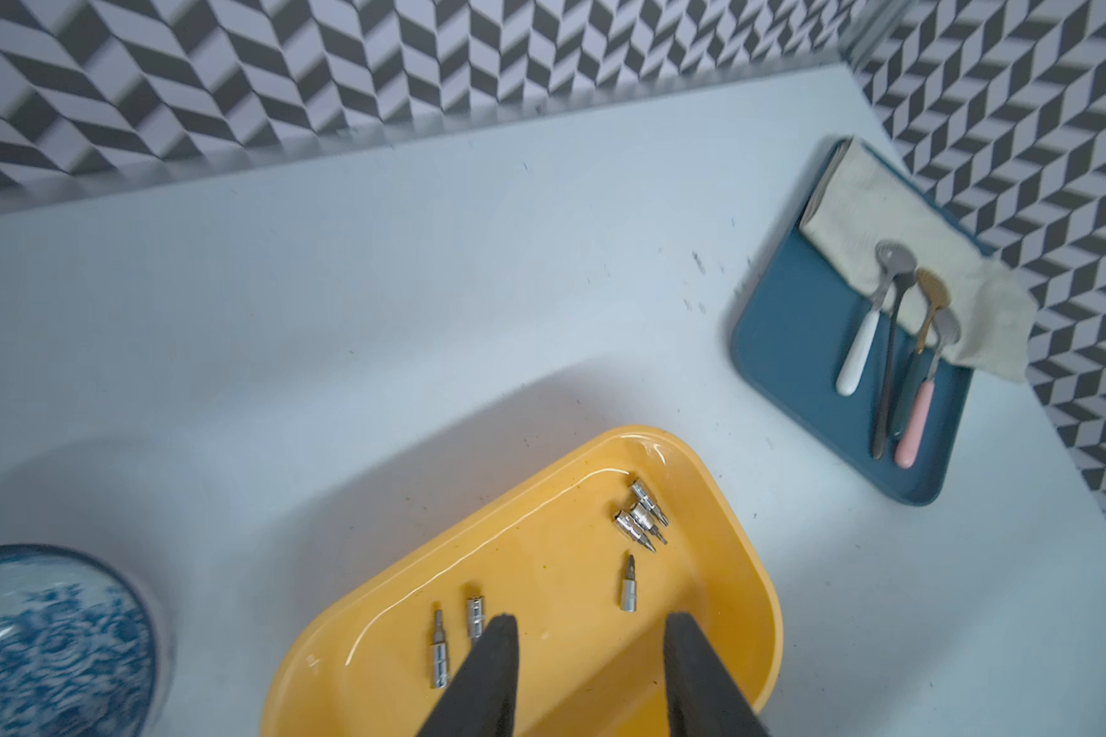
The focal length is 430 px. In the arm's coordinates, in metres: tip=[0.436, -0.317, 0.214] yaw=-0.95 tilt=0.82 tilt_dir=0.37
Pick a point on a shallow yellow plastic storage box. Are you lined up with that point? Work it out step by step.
Shallow yellow plastic storage box: pixel (536, 553)
Spot straight below the gripper: (478, 552)
Error right in the image: about 0.038 m
Error up in the image: about 0.000 m
Image right, in the arm's axes = (cos(yaw), sin(yaw)) = (cos(-0.95), sin(-0.95)) = (0.582, -0.813)
Image up, in the arm's axes = (-sin(yaw), cos(yaw)) = (0.813, 0.582)
Move = error right * image right + error up * image up = 0.038 * (0.582, -0.813) + 0.000 * (0.813, 0.582) = (0.022, -0.031) m
Target = tip + move = (0.436, -0.317) + (0.022, -0.031) = (0.458, -0.348) m
Length of the move = sqrt(0.022^2 + (-0.031)^2) = 0.038 m
Lined up (within 0.02 m)? 0.038 >= 0.02, so no
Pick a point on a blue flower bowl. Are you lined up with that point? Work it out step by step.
Blue flower bowl: pixel (54, 616)
Spot straight below the gripper: (478, 552)
Error right in the image: about -0.200 m
Error up in the image: about -0.020 m
Image right, in the arm's axes = (cos(yaw), sin(yaw)) = (cos(-0.95), sin(-0.95)) = (0.582, -0.813)
Image up, in the arm's axes = (-sin(yaw), cos(yaw)) = (0.813, 0.582)
Move = error right * image right + error up * image up = -0.200 * (0.582, -0.813) + (-0.020) * (0.813, 0.582) = (-0.133, 0.151) m
Target = tip + move = (0.436, -0.317) + (-0.133, 0.151) = (0.303, -0.166) m
Length of the move = sqrt((-0.133)^2 + 0.151^2) = 0.201 m
Lined up (within 0.02 m)? 0.201 >= 0.02, so no
